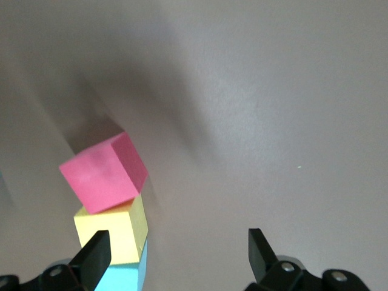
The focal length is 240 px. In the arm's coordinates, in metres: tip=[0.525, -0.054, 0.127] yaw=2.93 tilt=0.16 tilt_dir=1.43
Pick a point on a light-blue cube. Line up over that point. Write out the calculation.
Light-blue cube: pixel (124, 276)
Going straight down, the gripper lands at: (184, 165)
Error right in the picture ≈ -0.069 m
Error up in the picture ≈ -0.108 m
Picture right, in the arm's axes = (cos(yaw), sin(yaw)) = (cos(2.93), sin(2.93)) = (-0.978, 0.210)
Picture up, in the arm's axes = (-sin(yaw), cos(yaw)) = (-0.210, -0.978)
Move = error right × picture right + error up × picture up = -0.069 × (-0.978, 0.210) + (-0.108) × (-0.210, -0.978) = (0.090, 0.091) m
New position = tip + move = (0.525, -0.054) + (0.090, 0.091) = (0.615, 0.037) m
Length of the move = √(0.090² + 0.091²) = 0.128 m
Lined up to begin with (within 0.02 m)? 0.128 ≥ 0.02, so no
